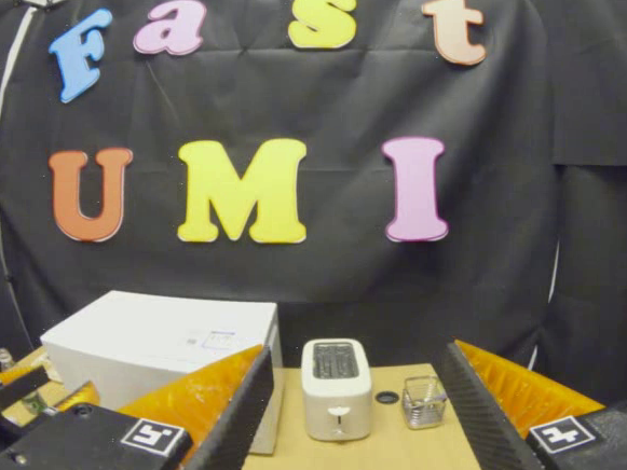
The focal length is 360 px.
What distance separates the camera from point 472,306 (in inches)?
36.29

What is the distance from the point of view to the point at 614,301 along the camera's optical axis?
0.624 meters

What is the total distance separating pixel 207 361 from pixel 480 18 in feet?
4.080

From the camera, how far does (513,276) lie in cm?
89.8

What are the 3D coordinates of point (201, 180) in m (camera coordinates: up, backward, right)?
(0.166, -0.904, -0.311)

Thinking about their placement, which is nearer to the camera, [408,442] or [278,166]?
[408,442]

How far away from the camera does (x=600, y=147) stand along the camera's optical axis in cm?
65.1

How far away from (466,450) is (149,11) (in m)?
1.549

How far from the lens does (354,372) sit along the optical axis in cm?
59.3

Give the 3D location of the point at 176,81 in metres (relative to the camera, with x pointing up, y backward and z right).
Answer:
(0.489, -0.843, -0.405)

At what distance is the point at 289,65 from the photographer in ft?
2.780

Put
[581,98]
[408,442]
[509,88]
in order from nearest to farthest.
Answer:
[408,442] < [581,98] < [509,88]

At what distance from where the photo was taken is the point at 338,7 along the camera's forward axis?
0.813 metres

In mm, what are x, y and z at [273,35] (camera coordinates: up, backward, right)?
(646, -831, -129)

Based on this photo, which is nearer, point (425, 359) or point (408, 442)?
point (408, 442)

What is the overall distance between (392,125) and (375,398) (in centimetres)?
78.9

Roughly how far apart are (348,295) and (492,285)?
43.0cm

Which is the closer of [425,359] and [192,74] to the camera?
[192,74]

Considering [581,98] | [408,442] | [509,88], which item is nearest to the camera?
[408,442]

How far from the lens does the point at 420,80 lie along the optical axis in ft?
2.763

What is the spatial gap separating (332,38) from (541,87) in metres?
0.664

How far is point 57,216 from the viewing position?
82.4 cm

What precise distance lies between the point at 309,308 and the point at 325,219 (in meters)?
0.284
